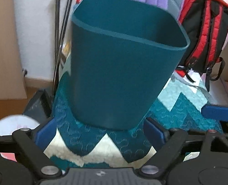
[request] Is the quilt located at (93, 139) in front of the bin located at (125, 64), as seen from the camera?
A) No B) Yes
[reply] A
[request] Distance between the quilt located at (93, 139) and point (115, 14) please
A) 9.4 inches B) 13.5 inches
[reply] B
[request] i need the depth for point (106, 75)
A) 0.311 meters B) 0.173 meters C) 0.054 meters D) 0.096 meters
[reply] A
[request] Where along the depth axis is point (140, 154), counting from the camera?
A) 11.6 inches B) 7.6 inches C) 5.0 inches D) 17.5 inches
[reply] D
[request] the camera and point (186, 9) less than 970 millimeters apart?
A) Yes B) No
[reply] A
